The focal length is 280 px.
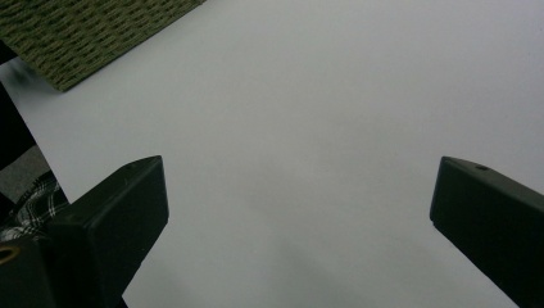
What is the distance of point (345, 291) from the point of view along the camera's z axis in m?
0.175

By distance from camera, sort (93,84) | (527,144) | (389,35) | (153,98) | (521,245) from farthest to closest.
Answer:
(93,84)
(153,98)
(389,35)
(527,144)
(521,245)

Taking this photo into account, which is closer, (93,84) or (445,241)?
(445,241)

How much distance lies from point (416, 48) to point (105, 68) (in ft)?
1.280

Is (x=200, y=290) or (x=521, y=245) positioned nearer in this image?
(x=521, y=245)

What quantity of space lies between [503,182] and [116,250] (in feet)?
0.326

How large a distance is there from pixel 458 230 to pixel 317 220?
126mm

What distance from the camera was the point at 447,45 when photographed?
27.8 cm

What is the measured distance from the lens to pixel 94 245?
0.188 feet

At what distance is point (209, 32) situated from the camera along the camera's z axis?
1.255 ft

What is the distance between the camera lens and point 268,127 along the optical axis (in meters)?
0.265

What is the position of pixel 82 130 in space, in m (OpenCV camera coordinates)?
(-0.217, -0.027, 0.319)

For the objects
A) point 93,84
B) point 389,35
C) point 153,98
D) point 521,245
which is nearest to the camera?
point 521,245

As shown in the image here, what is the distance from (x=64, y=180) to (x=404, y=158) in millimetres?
320

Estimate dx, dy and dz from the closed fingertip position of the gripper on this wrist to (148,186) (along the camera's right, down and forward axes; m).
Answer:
(-0.044, 0.003, -0.032)

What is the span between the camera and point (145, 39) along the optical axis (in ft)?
1.326

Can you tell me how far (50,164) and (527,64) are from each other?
474 mm

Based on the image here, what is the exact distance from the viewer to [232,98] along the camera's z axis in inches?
11.76

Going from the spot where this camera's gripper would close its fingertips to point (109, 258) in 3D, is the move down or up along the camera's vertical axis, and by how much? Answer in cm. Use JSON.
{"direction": "down", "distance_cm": 1.7}

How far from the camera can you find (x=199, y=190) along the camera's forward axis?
0.241 meters

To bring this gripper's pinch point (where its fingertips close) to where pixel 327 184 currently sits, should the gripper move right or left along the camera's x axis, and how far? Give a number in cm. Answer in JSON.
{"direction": "right", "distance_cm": 3.5}

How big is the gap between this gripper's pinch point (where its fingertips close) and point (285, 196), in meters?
0.112

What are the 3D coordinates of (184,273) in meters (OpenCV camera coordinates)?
(-0.064, 0.088, 0.203)

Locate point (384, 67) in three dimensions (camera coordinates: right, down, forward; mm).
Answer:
(113, -87, 279)

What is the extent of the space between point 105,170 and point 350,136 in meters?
0.239

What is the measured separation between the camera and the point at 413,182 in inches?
8.09

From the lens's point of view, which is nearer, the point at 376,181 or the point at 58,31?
the point at 376,181
